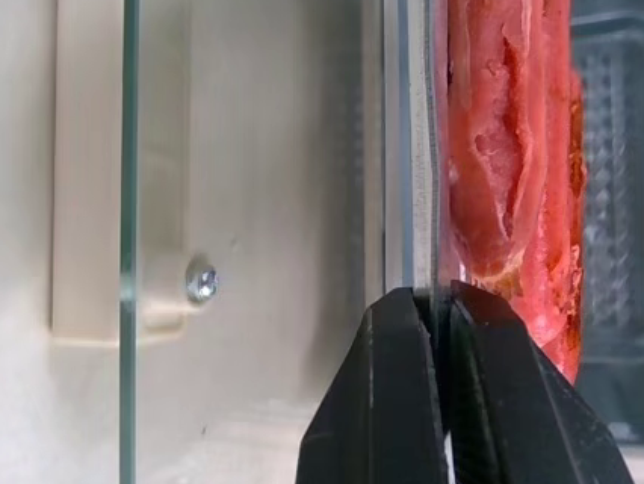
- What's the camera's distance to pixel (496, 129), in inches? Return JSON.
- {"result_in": 4.1}
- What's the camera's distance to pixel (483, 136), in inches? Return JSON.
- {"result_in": 4.0}
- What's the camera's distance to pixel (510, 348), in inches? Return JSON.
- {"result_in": 2.8}
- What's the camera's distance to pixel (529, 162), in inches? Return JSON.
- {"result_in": 4.1}
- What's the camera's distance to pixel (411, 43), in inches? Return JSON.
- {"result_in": 3.7}
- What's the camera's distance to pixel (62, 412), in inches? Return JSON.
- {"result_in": 6.9}
